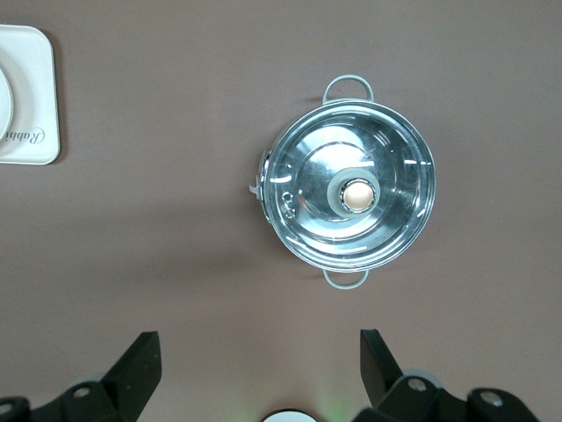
Pixel <154, 219> is at a depth of 61.8 cm.
Along the camera's viewing axis, pixel <35, 85> is 56.6 cm out.
Of pixel <49, 309> and pixel <394, 254>, the shallower in depth is pixel <394, 254>.
